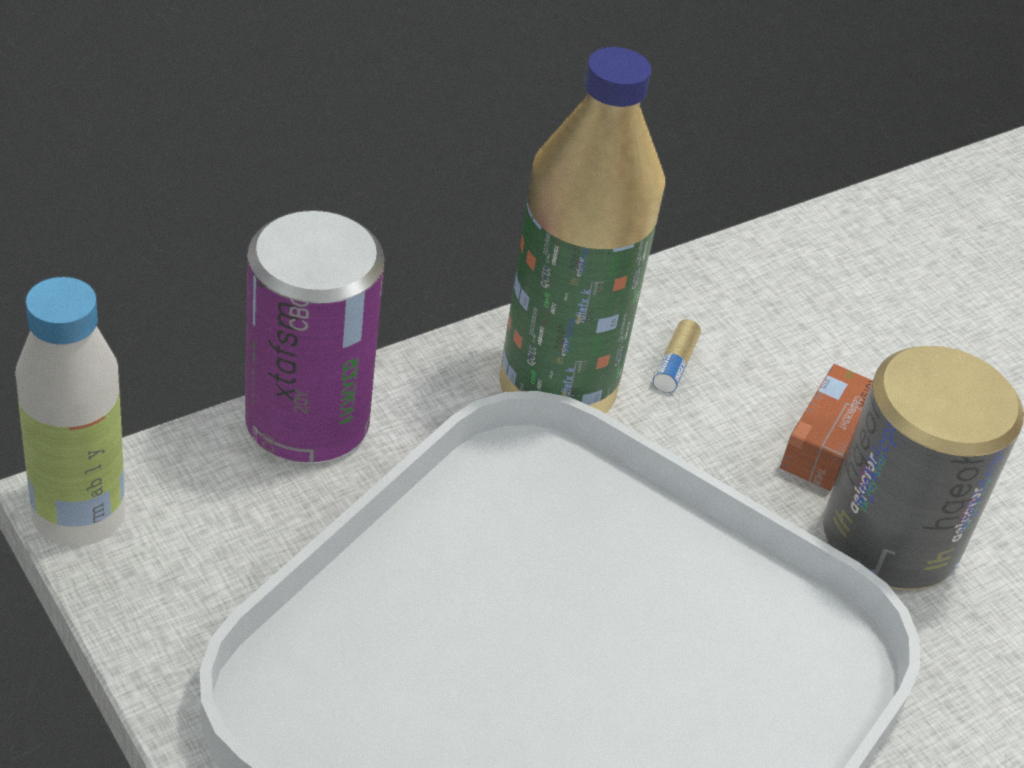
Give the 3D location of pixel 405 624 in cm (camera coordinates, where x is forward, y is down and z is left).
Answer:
(85.0, 11.6, 5.1)

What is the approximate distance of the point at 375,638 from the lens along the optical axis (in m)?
0.842

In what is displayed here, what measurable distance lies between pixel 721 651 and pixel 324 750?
0.201m

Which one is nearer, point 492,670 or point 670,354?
point 492,670

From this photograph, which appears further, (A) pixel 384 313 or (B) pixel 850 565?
(A) pixel 384 313

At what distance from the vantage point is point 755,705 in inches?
33.09

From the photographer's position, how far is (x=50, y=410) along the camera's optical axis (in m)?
0.796

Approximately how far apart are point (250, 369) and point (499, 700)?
21.1 cm

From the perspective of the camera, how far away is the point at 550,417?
0.948 meters

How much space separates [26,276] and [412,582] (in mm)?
1637

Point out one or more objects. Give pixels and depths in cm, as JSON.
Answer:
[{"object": "can", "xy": [922, 464], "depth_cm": 84.0}, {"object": "battery", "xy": [677, 356], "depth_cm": 99.0}]

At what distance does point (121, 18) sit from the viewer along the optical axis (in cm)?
281.7

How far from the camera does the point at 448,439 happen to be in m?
0.921

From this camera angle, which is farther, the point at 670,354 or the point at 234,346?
the point at 234,346

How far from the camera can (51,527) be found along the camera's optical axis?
2.808 ft

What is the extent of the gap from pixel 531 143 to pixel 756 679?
6.336ft

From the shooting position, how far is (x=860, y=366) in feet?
3.358

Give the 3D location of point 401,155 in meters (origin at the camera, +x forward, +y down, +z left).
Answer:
(2.652, -0.344, 0.166)
